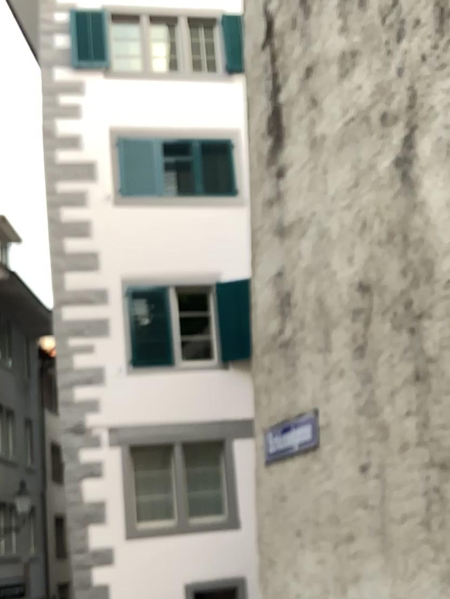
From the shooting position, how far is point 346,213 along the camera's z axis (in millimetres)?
4975

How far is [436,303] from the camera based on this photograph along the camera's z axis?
154 inches

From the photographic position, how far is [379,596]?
422cm

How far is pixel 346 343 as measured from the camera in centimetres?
484

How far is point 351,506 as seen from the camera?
4621 millimetres

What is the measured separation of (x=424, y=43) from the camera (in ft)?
13.8

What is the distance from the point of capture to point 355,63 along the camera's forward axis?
5.05m

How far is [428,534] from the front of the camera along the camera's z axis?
3.84m
